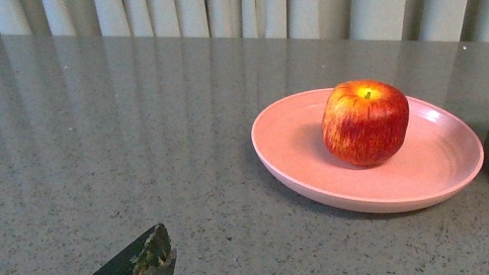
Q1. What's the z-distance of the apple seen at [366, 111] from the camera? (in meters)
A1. Roughly 0.299 m from the viewpoint.

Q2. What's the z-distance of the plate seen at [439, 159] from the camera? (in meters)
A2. Roughly 0.342 m from the viewpoint.

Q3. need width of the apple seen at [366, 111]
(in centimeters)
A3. 6.7 cm, roughly.

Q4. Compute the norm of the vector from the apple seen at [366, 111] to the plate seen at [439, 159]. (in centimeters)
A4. Close to 9.2 cm.

